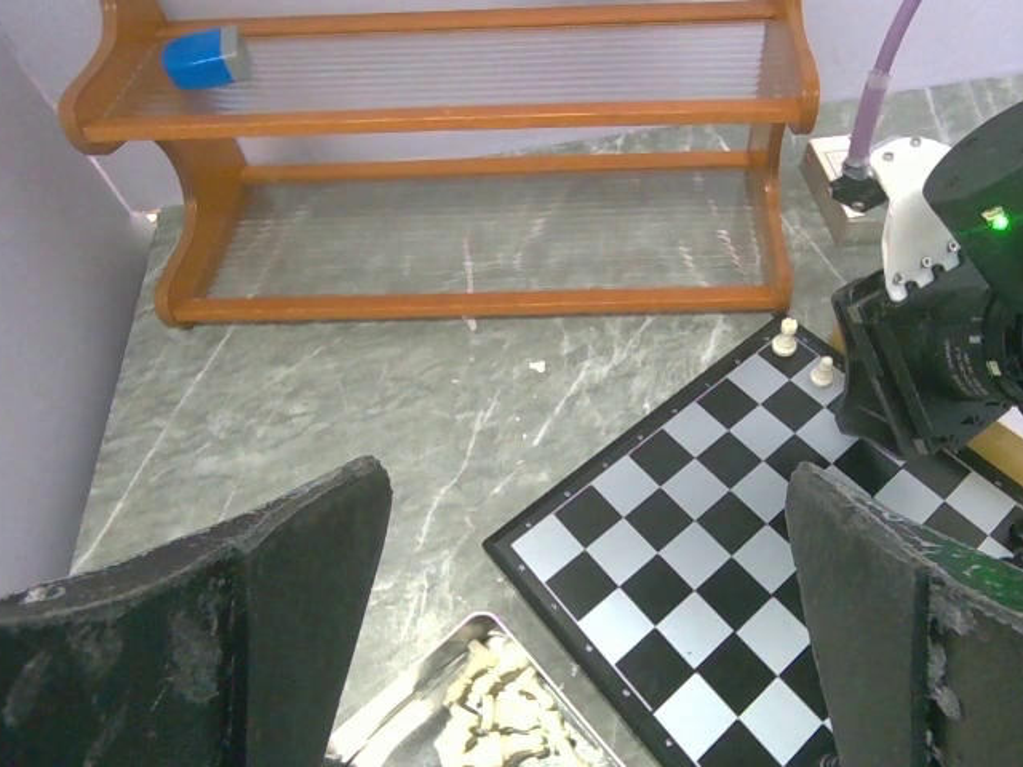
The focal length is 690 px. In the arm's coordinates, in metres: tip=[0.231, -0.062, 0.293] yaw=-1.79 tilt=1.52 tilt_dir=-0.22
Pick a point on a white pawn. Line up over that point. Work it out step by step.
White pawn: at (782, 344)
Where the gripper would land: (612, 721)
Offset right in the image ~ 0.121 m
Offset up in the image ~ 0.247 m
Image right, in the arm's axes = (cos(yaw), sin(yaw)) = (cos(-1.79), sin(-1.79)) = (-0.217, -0.976)
Image up, in the arm's axes = (-sin(yaw), cos(yaw)) = (0.976, -0.217)
Move = offset right * image right + offset up * image up = 0.121 * (-0.217, -0.976) + 0.247 * (0.976, -0.217) = (0.215, -0.172) m
Goal = tip + move = (0.231, -0.062) + (0.215, -0.172) = (0.446, -0.234) m
Distance to move = sqrt(0.215**2 + (-0.172)**2) = 0.275 m
Lined up before moving (within 0.02 m)? 0.275 >= 0.02, so no
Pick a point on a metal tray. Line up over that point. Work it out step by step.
Metal tray: at (392, 734)
Where the gripper would land: (612, 721)
Offset right in the image ~ -0.122 m
Offset up in the image ~ -0.006 m
Image right, in the arm's axes = (cos(yaw), sin(yaw)) = (cos(-1.79), sin(-1.79)) = (-0.217, -0.976)
Image up, in the arm's axes = (-sin(yaw), cos(yaw)) = (0.976, -0.217)
Move = offset right * image right + offset up * image up = -0.122 * (-0.217, -0.976) + (-0.006) * (0.976, -0.217) = (0.021, 0.120) m
Goal = tip + move = (0.231, -0.062) + (0.021, 0.120) = (0.252, 0.058) m
Distance to move = sqrt(0.021**2 + 0.120**2) = 0.122 m
Lined up before moving (within 0.02 m)? 0.122 >= 0.02, so no
